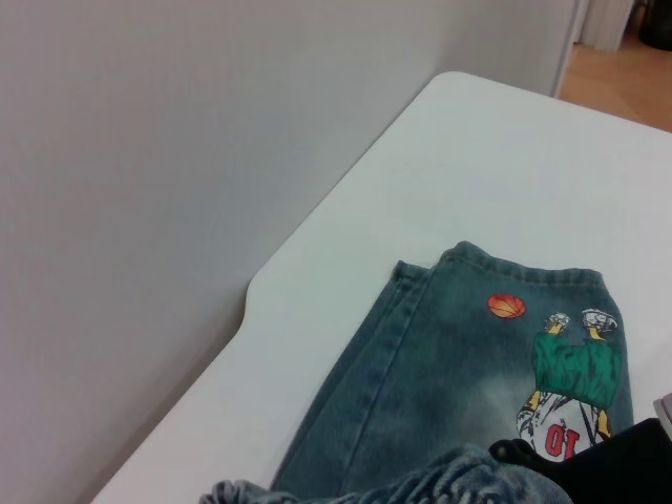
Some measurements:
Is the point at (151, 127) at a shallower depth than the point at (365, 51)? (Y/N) Y
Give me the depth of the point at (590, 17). The picture puts the point at (590, 17) at a depth of 219.5cm.
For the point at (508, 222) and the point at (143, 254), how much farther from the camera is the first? Behind the point at (143, 254), at a greater camera distance, sits the point at (508, 222), by 17.8cm.
